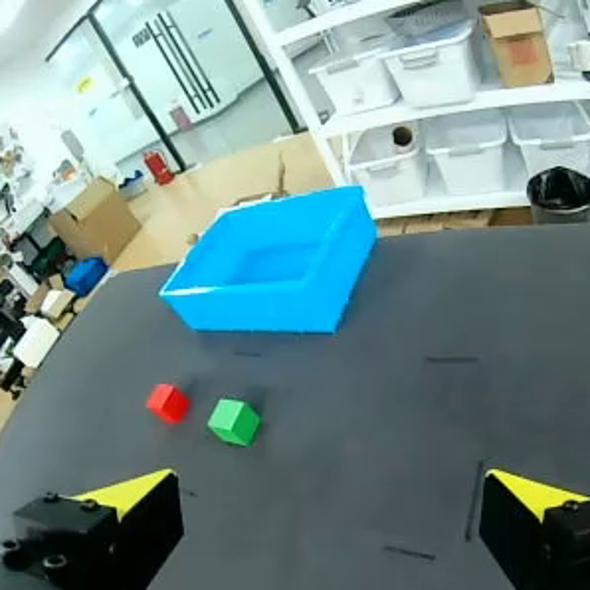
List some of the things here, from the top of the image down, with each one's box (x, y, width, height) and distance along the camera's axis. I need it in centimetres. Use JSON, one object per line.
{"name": "cardboard box", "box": [479, 2, 75, 85], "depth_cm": 96.5}
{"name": "white storage bin", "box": [380, 20, 99, 87], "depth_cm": 108.6}
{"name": "white storage bin", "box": [309, 49, 89, 66], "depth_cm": 129.2}
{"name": "white storage bin", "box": [424, 109, 87, 85], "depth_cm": 134.1}
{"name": "white storage bin", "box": [348, 125, 80, 83], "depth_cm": 153.4}
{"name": "cardboard box", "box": [48, 178, 93, 85], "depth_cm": 289.2}
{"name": "blue plastic bin", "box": [160, 186, 216, 147], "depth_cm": 53.7}
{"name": "blue plastic bin", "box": [65, 257, 42, 40], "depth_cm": 278.7}
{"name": "red cube", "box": [147, 384, 43, 40], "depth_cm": 41.0}
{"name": "green cube", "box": [208, 398, 53, 47], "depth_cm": 35.0}

